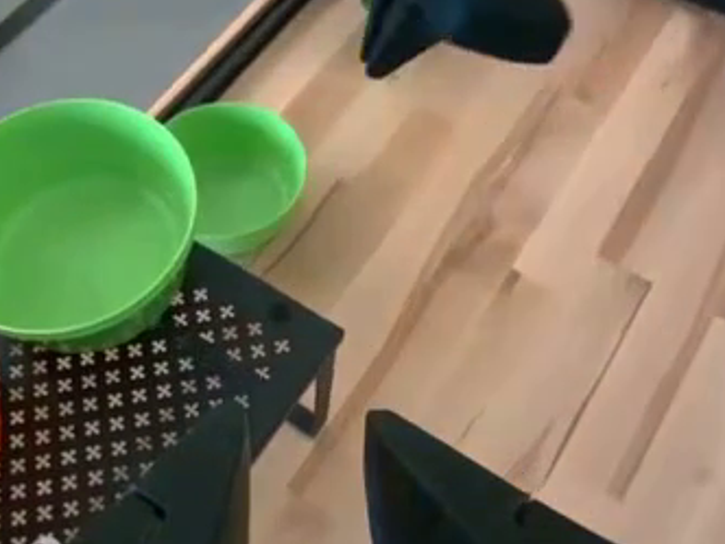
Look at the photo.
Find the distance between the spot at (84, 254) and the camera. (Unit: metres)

approximately 0.328 m

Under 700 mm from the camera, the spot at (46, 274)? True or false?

true

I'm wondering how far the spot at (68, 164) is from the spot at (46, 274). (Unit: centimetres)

approximately 5.6 cm

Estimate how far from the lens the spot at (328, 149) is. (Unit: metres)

approximately 0.572 m

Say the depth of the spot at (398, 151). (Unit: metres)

approximately 0.577 m

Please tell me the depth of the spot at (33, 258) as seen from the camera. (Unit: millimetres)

approximately 323 mm

